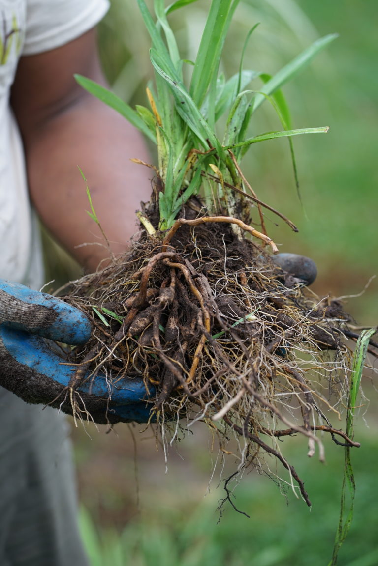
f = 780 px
Measured from the camera, the rhizome clump at 217,340 is 606 millimetres away.
